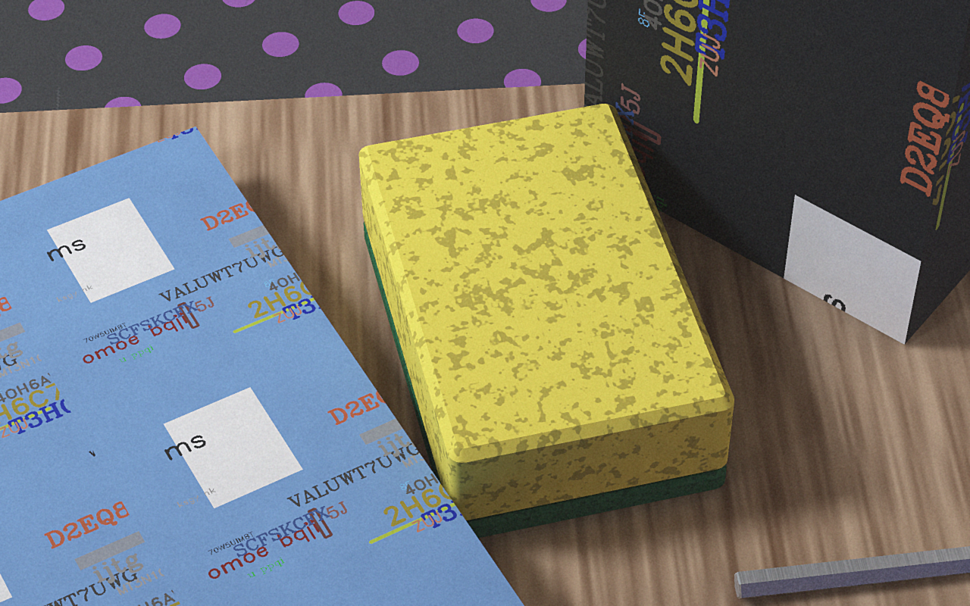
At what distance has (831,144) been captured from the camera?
49.5 cm

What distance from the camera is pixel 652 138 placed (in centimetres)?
53.2

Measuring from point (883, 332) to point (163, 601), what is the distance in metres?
0.172

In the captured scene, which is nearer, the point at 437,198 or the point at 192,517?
the point at 192,517

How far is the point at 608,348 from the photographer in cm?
48.2

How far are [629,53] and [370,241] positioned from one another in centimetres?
7.2

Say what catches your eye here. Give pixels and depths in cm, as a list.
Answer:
- sponge [543, 320]: 48.7 cm

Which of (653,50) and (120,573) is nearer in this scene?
(120,573)

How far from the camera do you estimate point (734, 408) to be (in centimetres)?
50.9

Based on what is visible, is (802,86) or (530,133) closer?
(802,86)

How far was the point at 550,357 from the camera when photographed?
481 mm

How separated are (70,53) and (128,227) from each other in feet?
0.270

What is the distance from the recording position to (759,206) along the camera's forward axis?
20.58 inches

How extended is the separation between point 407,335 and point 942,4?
13.1 centimetres

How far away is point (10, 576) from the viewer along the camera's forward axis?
46.2 centimetres

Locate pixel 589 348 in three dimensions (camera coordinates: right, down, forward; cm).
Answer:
(2.2, 0.9, 48.2)

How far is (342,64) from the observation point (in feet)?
1.918

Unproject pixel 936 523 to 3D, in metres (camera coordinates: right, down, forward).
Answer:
(0.094, 0.046, 0.489)
